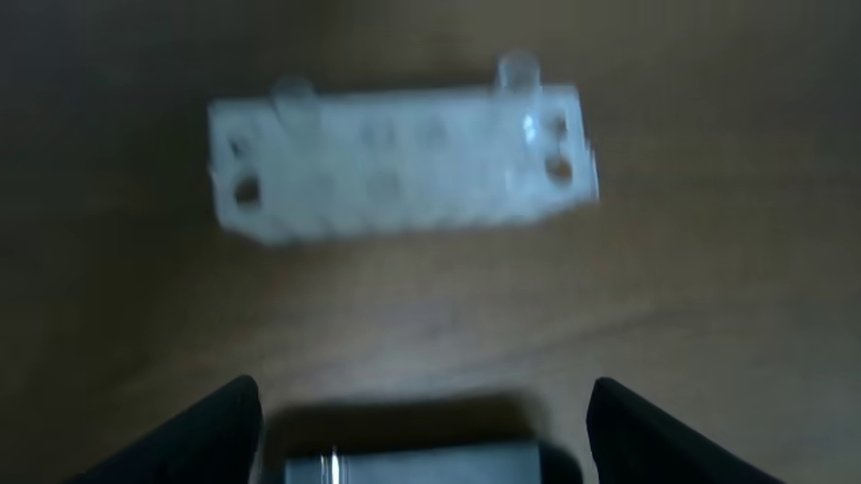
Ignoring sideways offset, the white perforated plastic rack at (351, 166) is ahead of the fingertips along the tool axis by 132 millimeters.
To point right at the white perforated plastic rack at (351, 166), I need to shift 42 millimeters left and 14 millimeters up.
